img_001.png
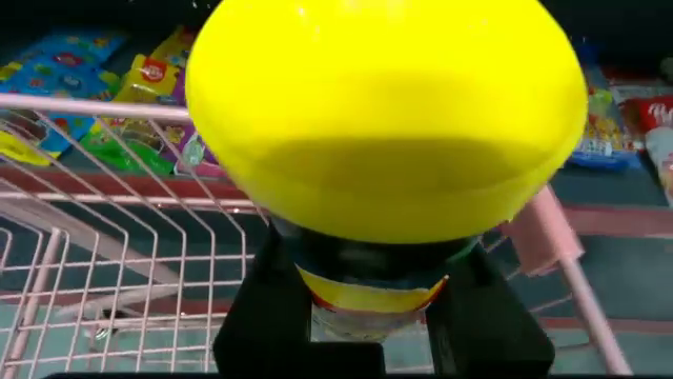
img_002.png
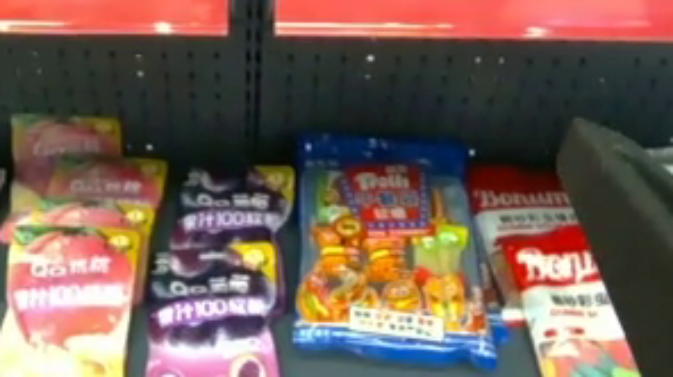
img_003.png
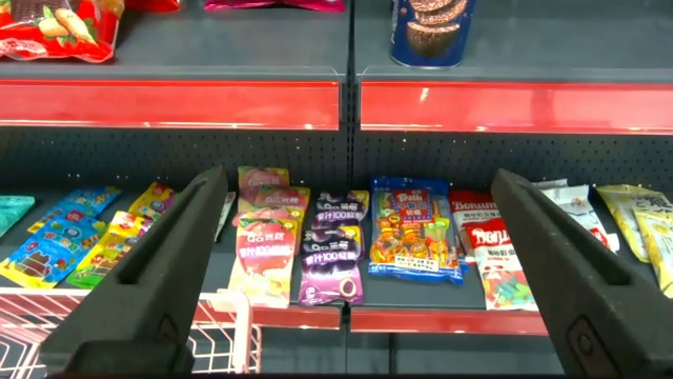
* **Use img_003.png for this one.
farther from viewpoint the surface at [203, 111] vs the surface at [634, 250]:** the surface at [634, 250]
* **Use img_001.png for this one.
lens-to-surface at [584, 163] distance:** 0.427 m
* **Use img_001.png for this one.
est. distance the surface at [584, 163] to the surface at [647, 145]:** 0.117 m
